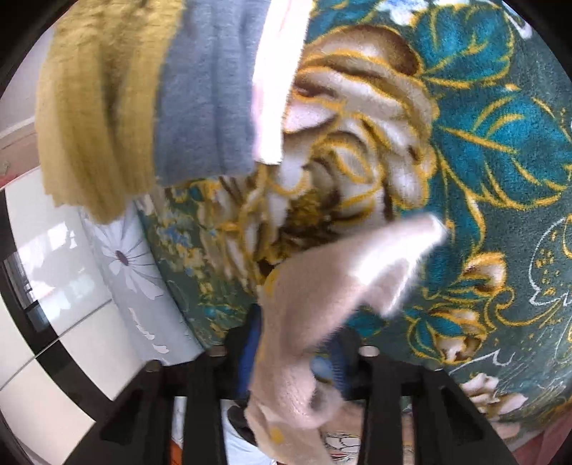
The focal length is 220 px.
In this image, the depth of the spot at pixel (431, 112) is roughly 8.1 cm.
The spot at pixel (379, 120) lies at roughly 9.9 cm from the camera.
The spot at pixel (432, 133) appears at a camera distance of 8.7 cm.
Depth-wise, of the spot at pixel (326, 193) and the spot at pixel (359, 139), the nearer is the spot at pixel (359, 139).
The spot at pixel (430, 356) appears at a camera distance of 13.8 cm.
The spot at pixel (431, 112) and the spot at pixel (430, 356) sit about 17.9 cm from each other.
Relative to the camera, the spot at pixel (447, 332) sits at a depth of 12.4 cm.
